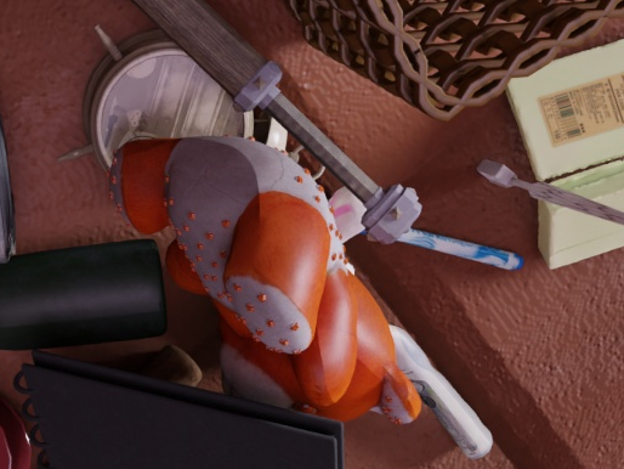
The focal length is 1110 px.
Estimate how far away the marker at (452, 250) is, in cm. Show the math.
Edge pixels: (402, 234), (522, 265)
Physical size across the line of sight ≈ 7.4 cm
Size in pixels = √((522 - 402)² + (265 - 234)²) = 124 px
Distance = focal length · physical size / size in pixels = 1110 · 7.4 / 124 = 66.2 cm
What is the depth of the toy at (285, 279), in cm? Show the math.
Edge pixels: (119, 149), (418, 415)
Physical size across the line of sight ≈ 19.6 cm
Size in pixels = √((418 - 119)² + (415 - 149)²) = 400 px
Distance = focal length · physical size / size in pixels = 1110 · 19.6 / 400 = 54.4 cm
